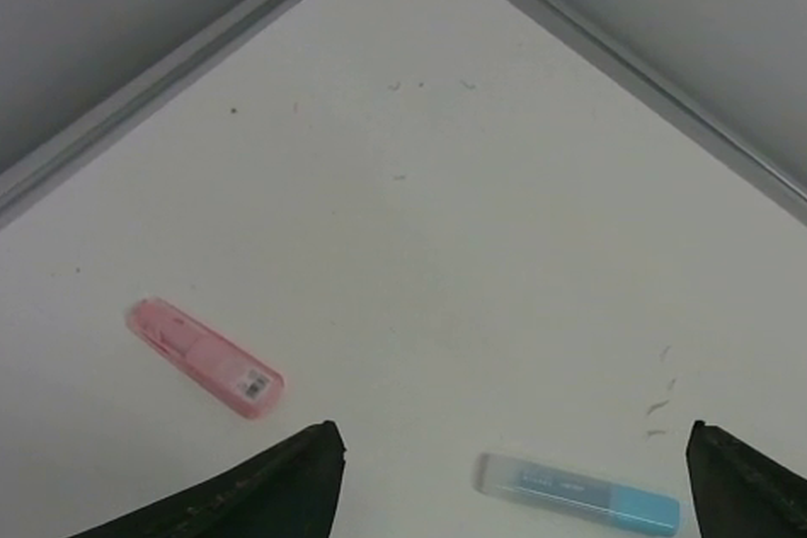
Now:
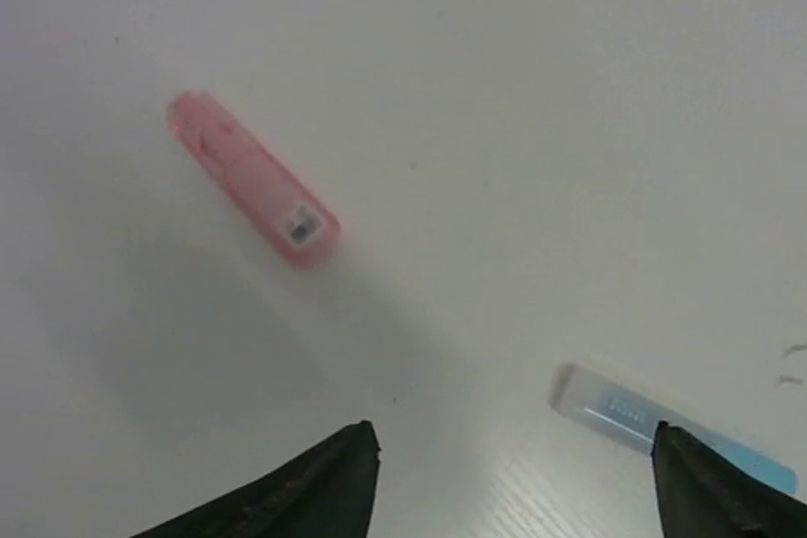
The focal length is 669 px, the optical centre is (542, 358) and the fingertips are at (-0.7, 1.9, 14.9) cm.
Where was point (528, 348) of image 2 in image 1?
[449, 447]
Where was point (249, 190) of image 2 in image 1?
[205, 365]
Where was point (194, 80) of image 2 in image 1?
[147, 289]
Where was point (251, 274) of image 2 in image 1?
[214, 431]
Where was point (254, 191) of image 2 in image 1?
[210, 365]
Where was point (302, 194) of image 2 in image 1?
[249, 361]
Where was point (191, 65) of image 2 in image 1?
[141, 276]
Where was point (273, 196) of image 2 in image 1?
[226, 366]
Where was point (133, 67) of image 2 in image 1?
[95, 288]
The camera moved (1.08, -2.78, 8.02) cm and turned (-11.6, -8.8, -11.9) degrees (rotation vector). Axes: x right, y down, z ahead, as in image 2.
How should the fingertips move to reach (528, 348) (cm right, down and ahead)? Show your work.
In image 1: (449, 447)
Lens distortion: small
Without the rotation = (449, 447) rotated by (11.6, 8.8, 11.9) degrees = (550, 301)
Parallax in y = 301 - 348 = -47 px
Pixels from centre = 301 - 358 = -57 px
Depth = (focal length * move down - pixels from centre * move ahead) / parallax = (669 * (-2.78) - (-57) * 8.02) / (-47) = (-1859.82 - (-457.14)) / (-47) = -1402.68 / (-47) = 29.8 cm
Right of the camera = (x - centre x) * depth / focal length = (528 - 542) * 29.8 / 669 = -0.6 cm
Down from the camera = (y - centre y) * depth / focal length = (348 - 358) * 29.8 / 669 = -0.4 cm
From the fingertips = (right, down, depth) - fingertips = (-0.6, -0.4, 29.8) - (-0.7, 1.9, 14.9) = (0.1, -2.3, 14.9) cm
Would the fingertips close on that exact spot? no
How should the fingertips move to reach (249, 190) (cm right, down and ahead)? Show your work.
In image 1: (205, 365)
Lens distortion: small
Without the rotation = (205, 365) rotated by (11.6, 8.8, 11.9) degrees = (337, 175)
Parallax in x = 337 - 249 = 88 px
Pixels from centre = 337 - 542 = -205 px
Depth = (focal length * move right - pixels from centre * move ahead) / parallax = (669 * 1.08 - (-205) * 8.02) / 88 = (722.52 - (-1644.1)) / 88 = 2366.62 / 88 = 26.9 cm
Right of the camera = (x - centre x) * depth / focal length = (249 - 542) * 26.9 / 669 = -11.8 cm
Down from the camera = (y - centre y) * depth / focal length = (190 - 358) * 26.9 / 669 = -6.8 cm
From the fingertips = (right, down, depth) - fingertips = (-11.8, -6.8, 26.9) - (-0.7, 1.9, 14.9) = (-11.1, -8.7, 12.0) cm
Would the fingertips close on that exact spot? no
